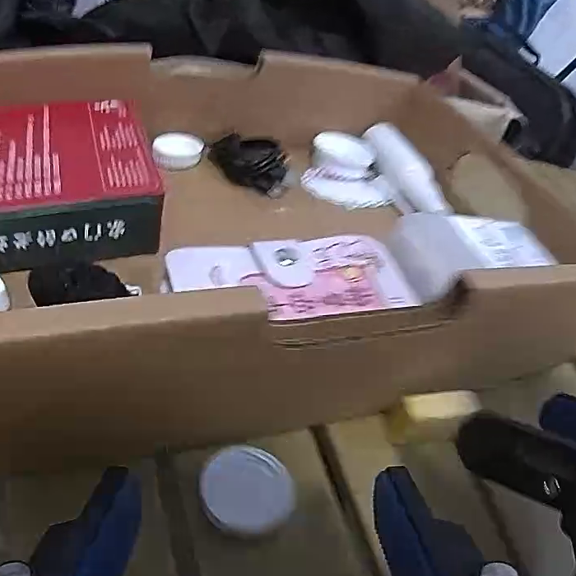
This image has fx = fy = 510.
> narrower than 1 centimetre, the small round lid at (248, 490)? Reply YES or NO.
NO
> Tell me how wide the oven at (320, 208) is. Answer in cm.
Not in this picture
